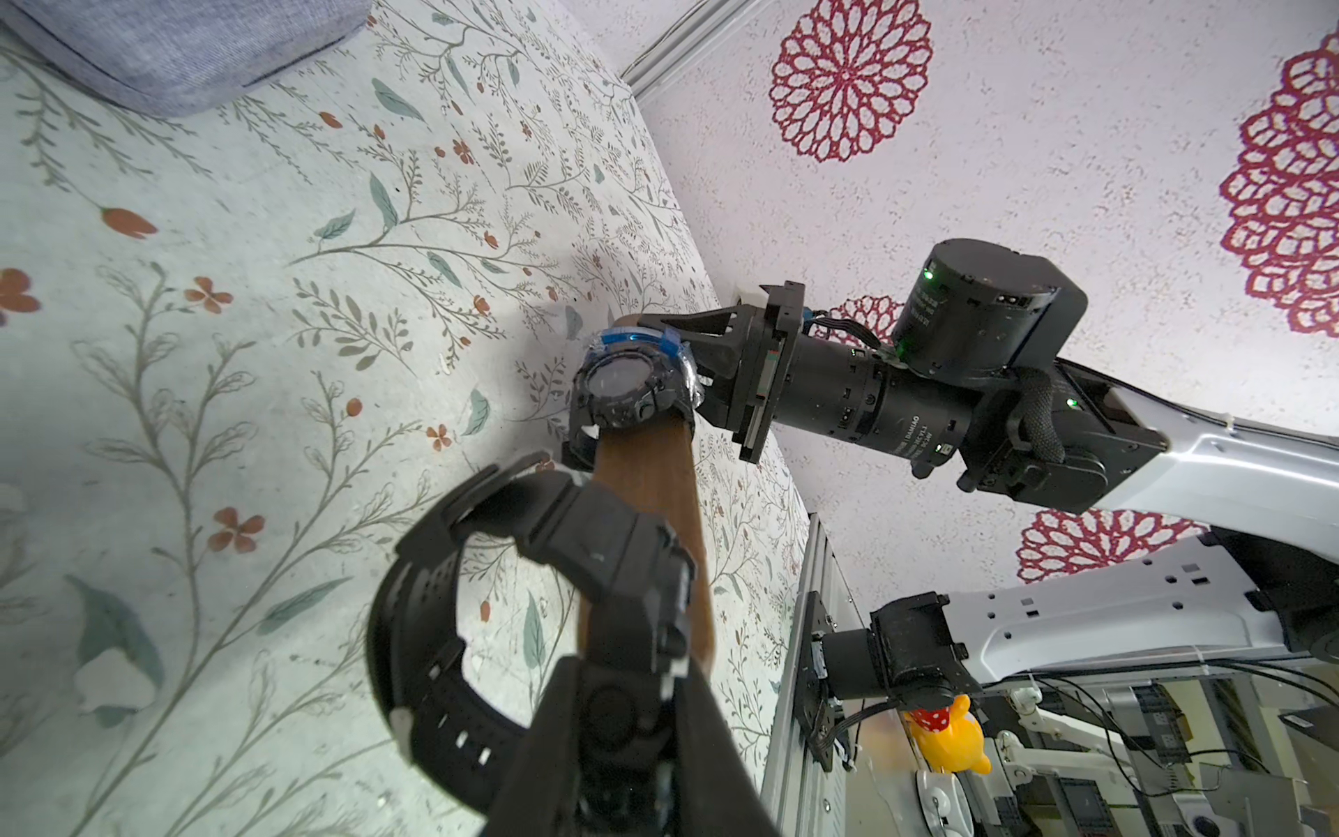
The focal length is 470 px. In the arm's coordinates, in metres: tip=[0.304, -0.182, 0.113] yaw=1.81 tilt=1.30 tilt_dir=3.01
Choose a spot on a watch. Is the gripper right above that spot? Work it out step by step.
Watch: at (634, 381)
Going straight down, the gripper lands at: (366, 721)
Error right in the image ≈ 0.041 m
Error up in the image ≈ 0.120 m
Image right, in the arm's axes = (cos(yaw), sin(yaw)) = (cos(1.81), sin(1.81)) = (-0.237, 0.972)
Image up, in the arm's axes = (-sin(yaw), cos(yaw)) = (-0.972, -0.237)
Move = error right × image right + error up × image up = 0.041 × (-0.237, 0.972) + 0.120 × (-0.972, -0.237) = (-0.126, 0.011) m
Goal = tip + move = (0.304, -0.182) + (-0.126, 0.011) = (0.178, -0.171) m
Distance to move = √((-0.126)² + 0.011²) = 0.126 m
Lined up (within 0.02 m)? 0.126 ≥ 0.02, so no
